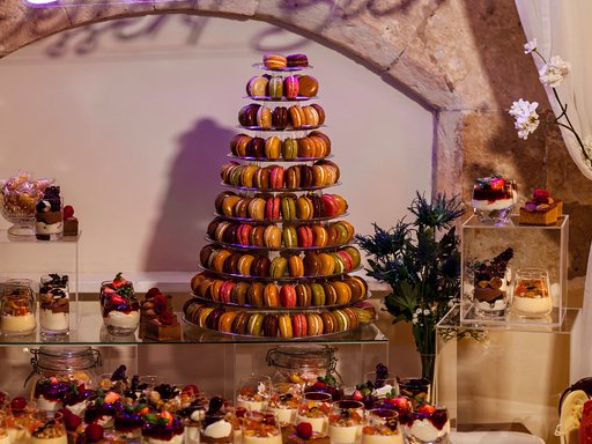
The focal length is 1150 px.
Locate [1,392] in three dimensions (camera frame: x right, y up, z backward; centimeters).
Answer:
(-102, -60, -390)

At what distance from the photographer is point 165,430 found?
3607 millimetres

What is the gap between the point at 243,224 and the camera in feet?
12.9

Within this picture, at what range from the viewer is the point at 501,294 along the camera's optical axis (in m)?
4.15

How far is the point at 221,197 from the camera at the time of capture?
4.02m

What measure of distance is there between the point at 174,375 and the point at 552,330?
5.26ft

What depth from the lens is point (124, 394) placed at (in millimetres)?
3878

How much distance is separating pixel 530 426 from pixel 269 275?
4.98 ft

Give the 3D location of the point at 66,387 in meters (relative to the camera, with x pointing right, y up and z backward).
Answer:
(-0.78, -0.57, -3.85)

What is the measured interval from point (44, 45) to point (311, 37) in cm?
111

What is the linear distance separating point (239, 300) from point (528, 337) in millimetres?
1470

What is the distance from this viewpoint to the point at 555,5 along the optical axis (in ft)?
14.0

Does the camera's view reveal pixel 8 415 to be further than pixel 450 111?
No

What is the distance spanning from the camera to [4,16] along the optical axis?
450cm

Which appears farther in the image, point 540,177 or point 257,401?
point 540,177

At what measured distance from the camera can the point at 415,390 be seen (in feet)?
13.4

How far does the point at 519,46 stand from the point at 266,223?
1455mm

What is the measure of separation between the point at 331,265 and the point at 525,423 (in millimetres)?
1343

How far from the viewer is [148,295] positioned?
4094mm

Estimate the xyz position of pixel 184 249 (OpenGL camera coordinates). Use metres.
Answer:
(-0.47, -0.12, -4.86)
